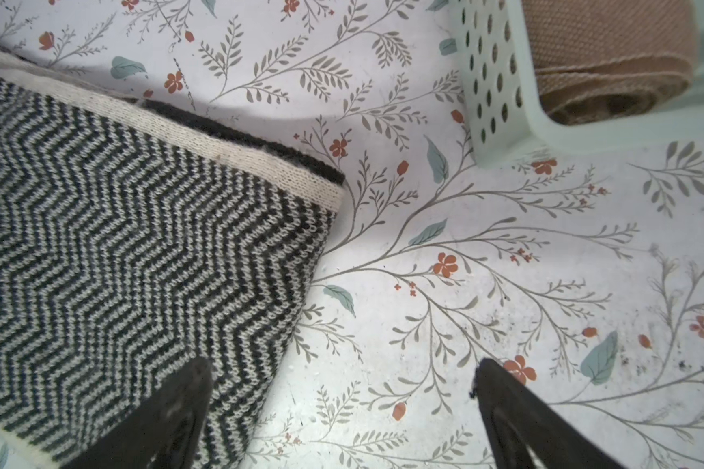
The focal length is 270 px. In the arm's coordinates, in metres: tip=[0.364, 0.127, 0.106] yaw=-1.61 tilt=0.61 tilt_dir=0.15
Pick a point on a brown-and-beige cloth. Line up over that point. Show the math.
Brown-and-beige cloth: at (611, 35)
Where the gripper would land: (363, 319)
Error right in the image ≈ 0.108 m
Error up in the image ≈ 0.125 m
Image right, in the arm's axes = (cos(yaw), sin(yaw)) = (cos(-1.61), sin(-1.61)) = (-0.039, -0.999)
Image up, in the arm's axes = (-sin(yaw), cos(yaw)) = (0.999, -0.039)
Move = error right * image right + error up * image up = 0.108 * (-0.039, -0.999) + 0.125 * (0.999, -0.039) = (0.121, -0.113) m
Target = tip + move = (0.364, 0.127) + (0.121, -0.113) = (0.485, 0.014) m
Distance to move = sqrt(0.121^2 + (-0.113)^2) = 0.166 m
Lined up already (within 0.02 m)? 0.166 >= 0.02, so no
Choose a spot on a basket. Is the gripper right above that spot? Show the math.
Basket: at (514, 131)
Where the gripper would land: (363, 319)
Error right in the image ≈ 0.074 m
Error up in the image ≈ 0.094 m
Image right, in the arm's axes = (cos(yaw), sin(yaw)) = (cos(-1.61), sin(-1.61)) = (-0.039, -0.999)
Image up, in the arm's axes = (-sin(yaw), cos(yaw)) = (0.999, -0.039)
Move = error right * image right + error up * image up = 0.074 * (-0.039, -0.999) + 0.094 * (0.999, -0.039) = (0.091, -0.078) m
Target = tip + move = (0.364, 0.127) + (0.091, -0.078) = (0.455, 0.049) m
Distance to move = sqrt(0.091^2 + (-0.078)^2) = 0.120 m
Lined up (within 0.02 m)? 0.120 >= 0.02, so no
